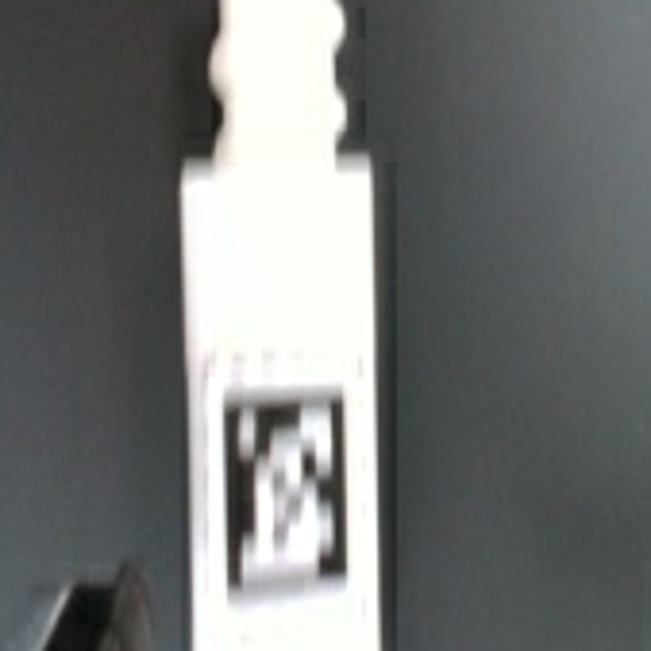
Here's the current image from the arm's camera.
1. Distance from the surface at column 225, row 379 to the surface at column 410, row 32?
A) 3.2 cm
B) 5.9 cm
B) 5.9 cm
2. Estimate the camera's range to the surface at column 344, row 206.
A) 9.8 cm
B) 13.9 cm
A) 9.8 cm
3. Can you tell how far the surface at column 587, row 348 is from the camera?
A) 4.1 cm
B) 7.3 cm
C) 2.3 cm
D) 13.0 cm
D) 13.0 cm
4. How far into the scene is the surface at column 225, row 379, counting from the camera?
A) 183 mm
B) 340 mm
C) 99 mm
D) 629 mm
C) 99 mm
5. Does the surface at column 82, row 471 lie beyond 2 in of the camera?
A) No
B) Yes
B) Yes
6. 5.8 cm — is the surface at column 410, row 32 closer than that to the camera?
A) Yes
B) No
B) No
